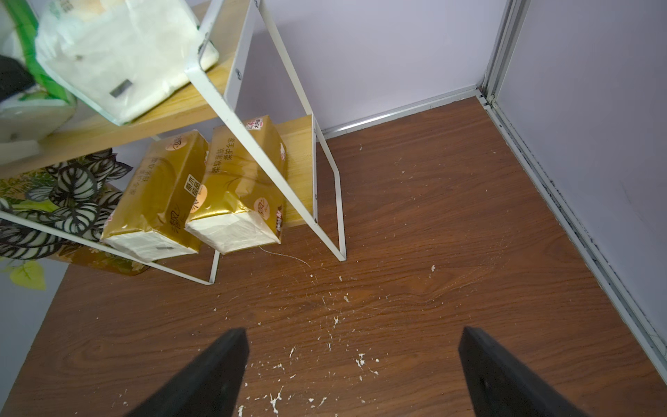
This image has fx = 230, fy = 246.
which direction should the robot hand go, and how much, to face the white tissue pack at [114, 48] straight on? left 13.9 cm, up 10.6 cm
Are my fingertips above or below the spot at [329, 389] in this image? above
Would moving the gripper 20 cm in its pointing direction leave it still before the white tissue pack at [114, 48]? no
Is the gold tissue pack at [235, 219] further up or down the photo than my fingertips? up
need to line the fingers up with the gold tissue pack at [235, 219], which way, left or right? left
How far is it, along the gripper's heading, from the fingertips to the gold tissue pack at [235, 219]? about 14.9 cm
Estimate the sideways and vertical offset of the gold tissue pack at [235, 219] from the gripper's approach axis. left 11.3 cm, down 2.9 cm
